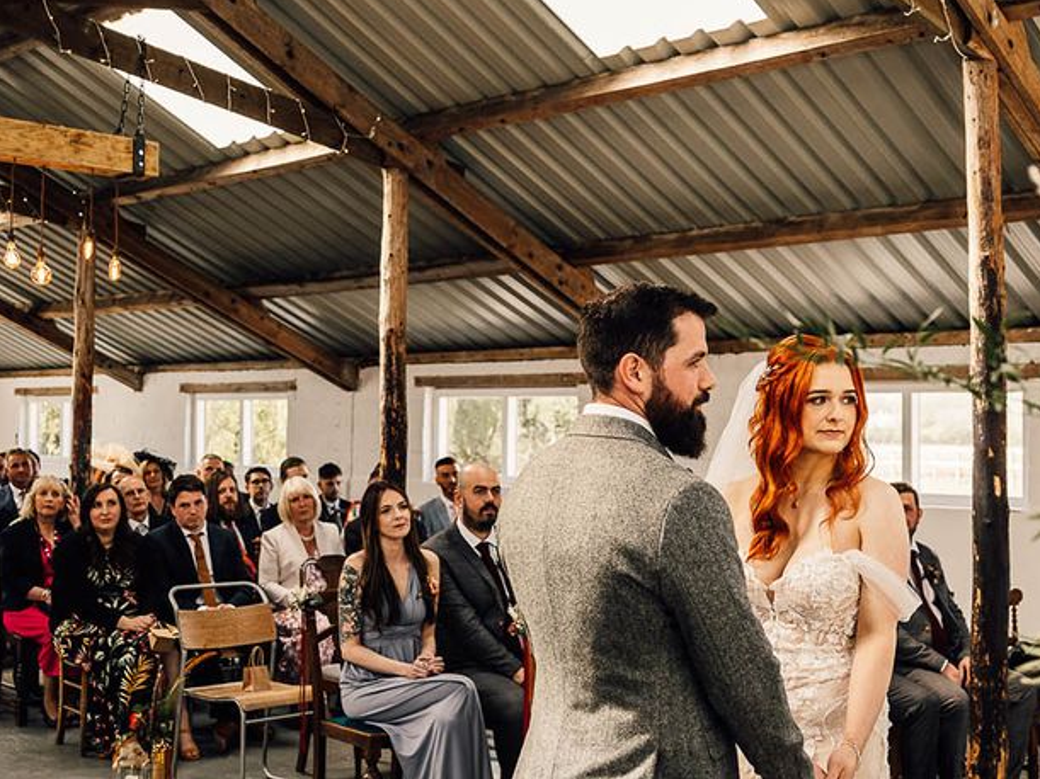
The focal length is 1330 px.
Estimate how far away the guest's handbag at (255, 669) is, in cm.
623.8
